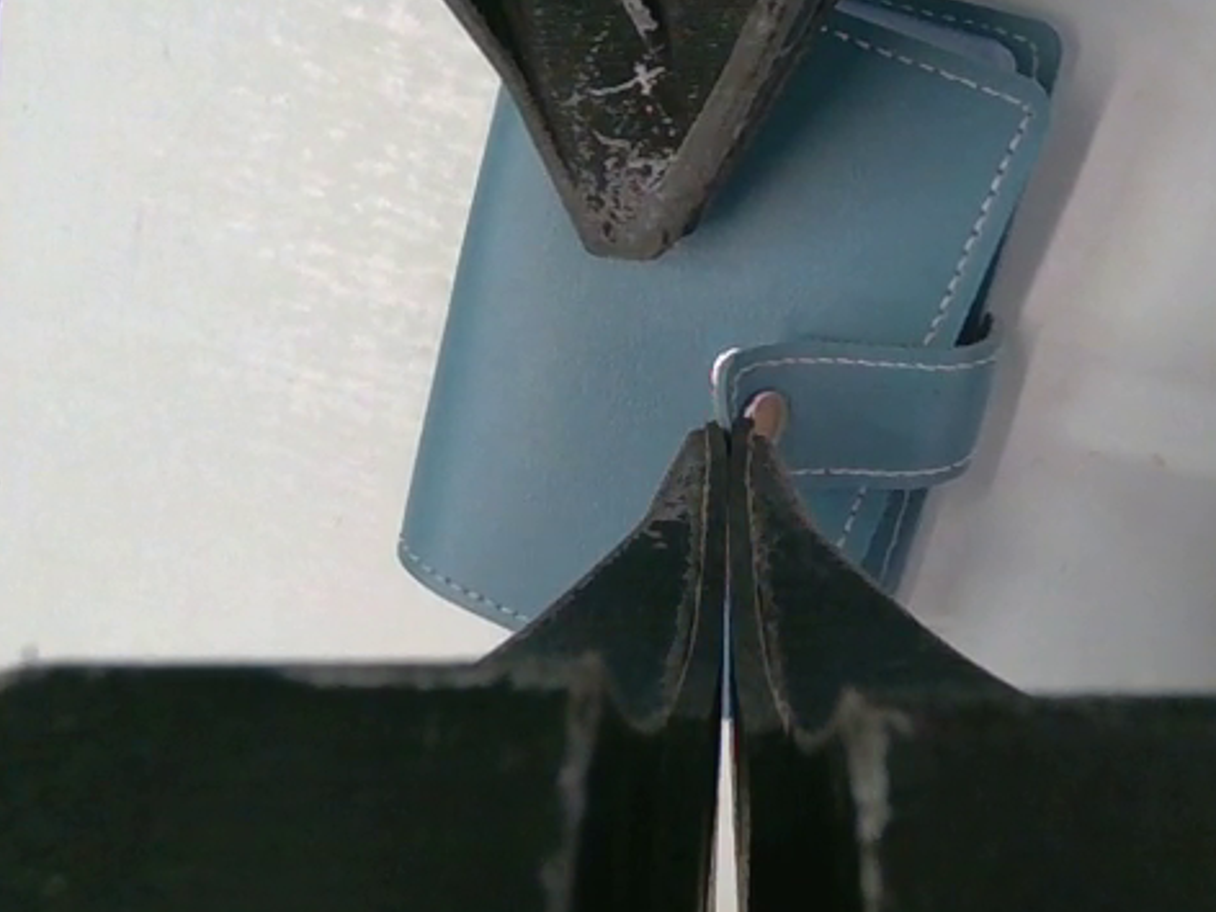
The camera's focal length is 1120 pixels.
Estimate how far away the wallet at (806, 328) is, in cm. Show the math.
Physical span ≈ 7.9 cm
Opposite edges: (463, 254), (992, 369)
Span in the image = √((992 - 463)² + (369 - 254)²) = 541 px
Distance from the camera = focal length × physical span / span in the image = 1120 × 7.9 / 541 = 16.4 cm
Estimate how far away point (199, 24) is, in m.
0.176
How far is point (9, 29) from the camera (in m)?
0.180
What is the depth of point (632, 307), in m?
0.159
